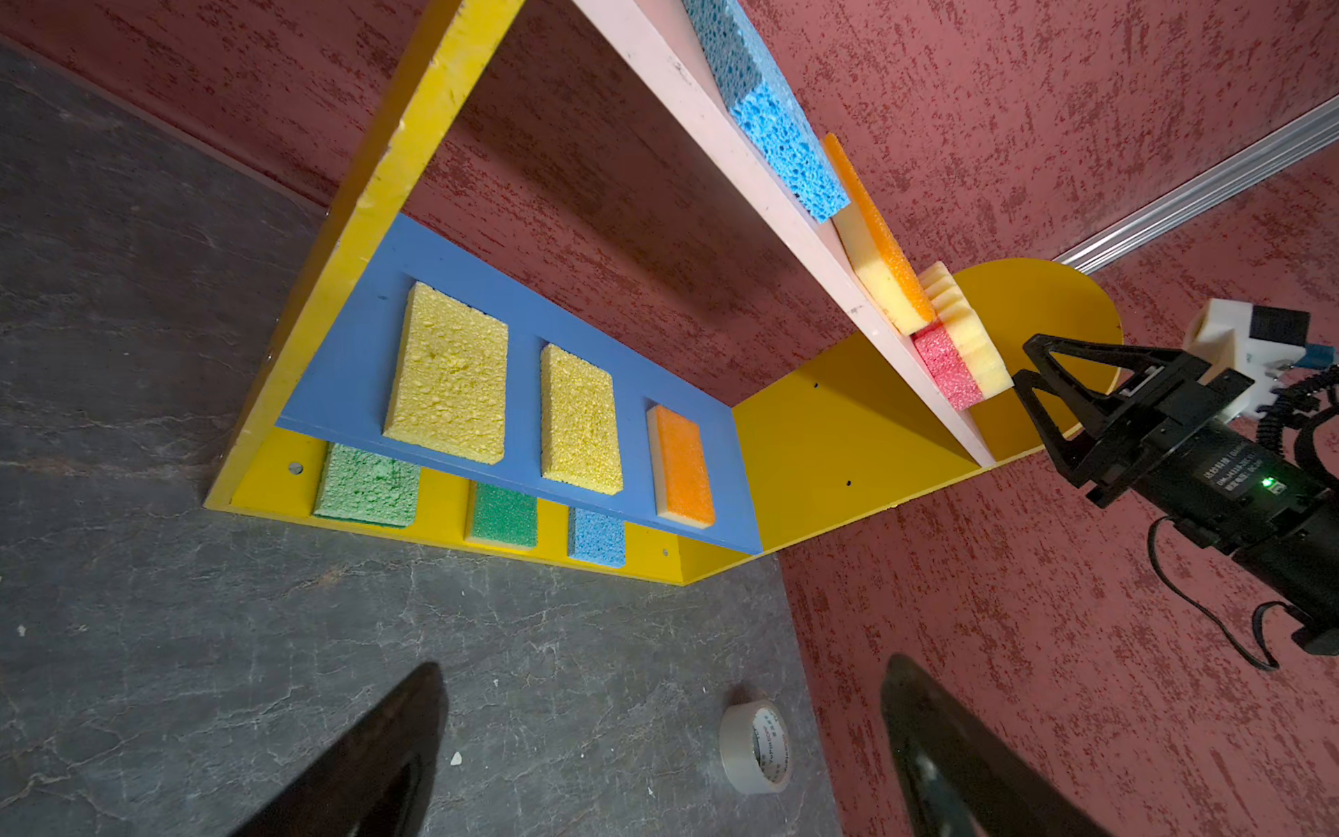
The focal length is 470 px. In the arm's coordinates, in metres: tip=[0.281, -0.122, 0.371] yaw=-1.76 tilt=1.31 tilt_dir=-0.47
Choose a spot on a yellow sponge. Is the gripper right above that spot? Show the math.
Yellow sponge: pixel (448, 393)
Going straight down, the gripper lands at: (228, 809)
Offset right in the picture ~ -0.007 m, after correcting for the viewing angle (in raw pixels, the point is right of the landing spot)
Offset up in the picture ~ 0.207 m
Picture right, in the arm's axes = (cos(yaw), sin(yaw)) = (cos(-1.76), sin(-1.76)) = (-0.188, -0.982)
Picture up, in the arm's axes = (-sin(yaw), cos(yaw)) = (0.982, -0.188)
Move = offset right * picture right + offset up * picture up = -0.007 * (-0.188, -0.982) + 0.207 * (0.982, -0.188) = (0.205, -0.032) m
Goal = tip + move = (0.281, -0.122) + (0.205, -0.032) = (0.486, -0.154) m
Length of the move = sqrt(0.205**2 + (-0.032)**2) = 0.207 m
Lined up (within 0.02 m)? 0.207 >= 0.02, so no
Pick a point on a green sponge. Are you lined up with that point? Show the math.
Green sponge: pixel (369, 483)
Going straight down, the gripper lands at: (228, 809)
Offset right in the picture ~ -0.008 m, after correcting for the viewing angle (in raw pixels, the point is right of the landing spot)
Offset up in the picture ~ 0.198 m
Picture right, in the arm's axes = (cos(yaw), sin(yaw)) = (cos(-1.76), sin(-1.76)) = (-0.188, -0.982)
Picture up, in the arm's axes = (-sin(yaw), cos(yaw)) = (0.982, -0.188)
Move = offset right * picture right + offset up * picture up = -0.008 * (-0.188, -0.982) + 0.198 * (0.982, -0.188) = (0.196, -0.029) m
Goal = tip + move = (0.281, -0.122) + (0.196, -0.029) = (0.477, -0.151) m
Length of the move = sqrt(0.196**2 + (-0.029)**2) = 0.198 m
Lined up (within 0.02 m)? 0.198 >= 0.02, so no
